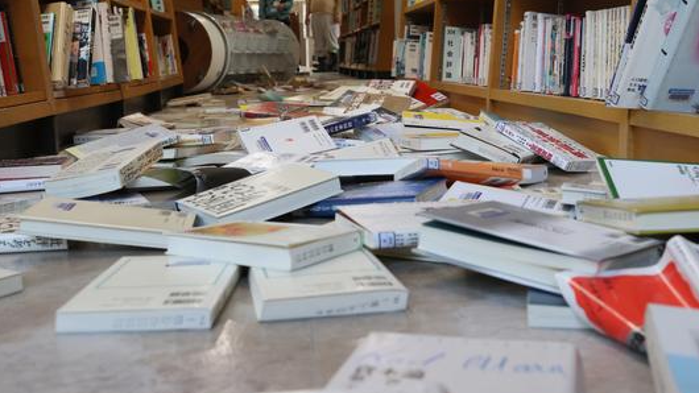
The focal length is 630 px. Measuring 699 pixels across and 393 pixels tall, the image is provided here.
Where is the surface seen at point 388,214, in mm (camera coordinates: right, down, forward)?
(60, 27, 977)

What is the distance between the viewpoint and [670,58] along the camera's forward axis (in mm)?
1266

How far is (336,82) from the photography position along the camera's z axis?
20.1ft

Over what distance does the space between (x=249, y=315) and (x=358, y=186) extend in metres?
0.59

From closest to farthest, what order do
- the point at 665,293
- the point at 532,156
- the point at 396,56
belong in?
the point at 665,293 < the point at 532,156 < the point at 396,56

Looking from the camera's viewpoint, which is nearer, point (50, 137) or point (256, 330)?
point (256, 330)

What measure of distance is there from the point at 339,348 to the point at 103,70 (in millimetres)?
1996

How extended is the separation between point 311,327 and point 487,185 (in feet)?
2.29

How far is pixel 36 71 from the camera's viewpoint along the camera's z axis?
1868 mm

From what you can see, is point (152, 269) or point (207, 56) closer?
point (152, 269)

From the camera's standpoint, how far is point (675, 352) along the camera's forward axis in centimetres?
49

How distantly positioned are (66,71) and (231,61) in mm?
2939

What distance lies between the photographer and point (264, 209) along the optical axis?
1048 mm

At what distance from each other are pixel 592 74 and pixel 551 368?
1481 mm

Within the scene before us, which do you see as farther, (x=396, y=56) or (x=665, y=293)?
(x=396, y=56)

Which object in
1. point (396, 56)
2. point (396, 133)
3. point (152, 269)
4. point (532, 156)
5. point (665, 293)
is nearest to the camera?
point (665, 293)

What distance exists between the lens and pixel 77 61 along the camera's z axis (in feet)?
6.96

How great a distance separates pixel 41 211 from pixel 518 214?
713 millimetres

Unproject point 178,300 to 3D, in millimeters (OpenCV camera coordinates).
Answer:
(-192, 116, 720)

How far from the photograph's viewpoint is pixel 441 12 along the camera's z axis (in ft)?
11.5

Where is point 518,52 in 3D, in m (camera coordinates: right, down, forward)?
(0.62, -0.53, 2.30)

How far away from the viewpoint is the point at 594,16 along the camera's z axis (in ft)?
5.94

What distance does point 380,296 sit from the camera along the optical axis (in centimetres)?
73
